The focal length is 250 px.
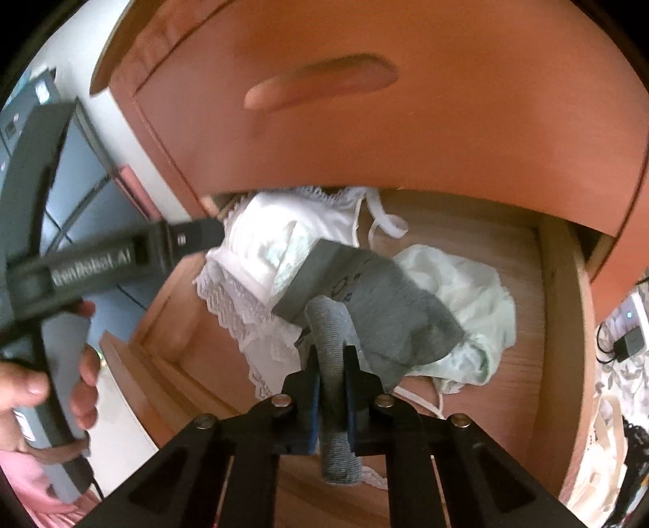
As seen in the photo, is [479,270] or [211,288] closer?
[479,270]

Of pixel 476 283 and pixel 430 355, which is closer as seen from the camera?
pixel 430 355

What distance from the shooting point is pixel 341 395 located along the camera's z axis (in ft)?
0.325

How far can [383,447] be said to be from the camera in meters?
0.062

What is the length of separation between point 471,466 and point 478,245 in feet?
0.723

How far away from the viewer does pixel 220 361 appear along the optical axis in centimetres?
22.1

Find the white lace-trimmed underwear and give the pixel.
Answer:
(260, 252)

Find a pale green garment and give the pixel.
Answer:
[479,280]

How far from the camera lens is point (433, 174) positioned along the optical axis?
119 millimetres

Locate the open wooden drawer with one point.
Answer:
(564, 293)

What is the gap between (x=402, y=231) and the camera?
0.749 ft

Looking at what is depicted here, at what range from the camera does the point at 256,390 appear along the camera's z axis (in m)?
0.193

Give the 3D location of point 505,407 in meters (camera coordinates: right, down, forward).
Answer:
(0.127, 0.088, 0.130)

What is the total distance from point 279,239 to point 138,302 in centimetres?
148.8

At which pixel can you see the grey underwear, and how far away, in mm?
[390,301], 153 mm

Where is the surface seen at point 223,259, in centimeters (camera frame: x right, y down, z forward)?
(-9.9, -2.5, 21.8)

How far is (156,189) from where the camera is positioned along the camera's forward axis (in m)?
1.083

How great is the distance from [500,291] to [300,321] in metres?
0.151

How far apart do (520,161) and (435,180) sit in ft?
0.170

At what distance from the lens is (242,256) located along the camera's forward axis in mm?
212

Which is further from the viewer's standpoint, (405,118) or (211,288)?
(211,288)
